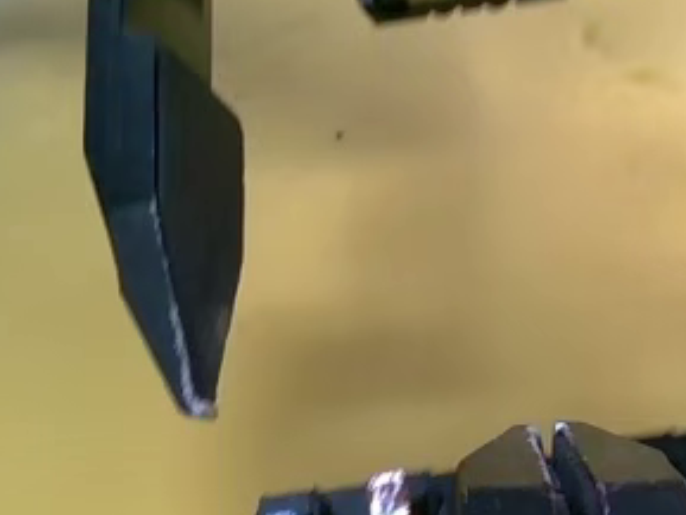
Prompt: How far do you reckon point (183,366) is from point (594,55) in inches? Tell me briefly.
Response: The straight-line distance between point (183,366) and point (594,55) is 5.3 in.

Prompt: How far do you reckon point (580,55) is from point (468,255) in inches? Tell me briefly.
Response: The straight-line distance between point (580,55) and point (468,255) is 2.6 in.

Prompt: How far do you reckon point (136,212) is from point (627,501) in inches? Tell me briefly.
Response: The straight-line distance between point (136,212) and point (627,501) is 3.3 in.

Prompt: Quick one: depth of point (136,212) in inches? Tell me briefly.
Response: The camera is separated from point (136,212) by 5.2 in.

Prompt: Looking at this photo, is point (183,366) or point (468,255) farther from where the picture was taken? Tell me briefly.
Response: Of point (183,366) and point (468,255), the more distant from the viewpoint is point (468,255).

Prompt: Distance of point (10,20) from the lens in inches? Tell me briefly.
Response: The estimated depth of point (10,20) from the camera is 11.3 in.

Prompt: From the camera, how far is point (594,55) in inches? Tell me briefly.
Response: Point (594,55) appears at a camera distance of 8.7 in.

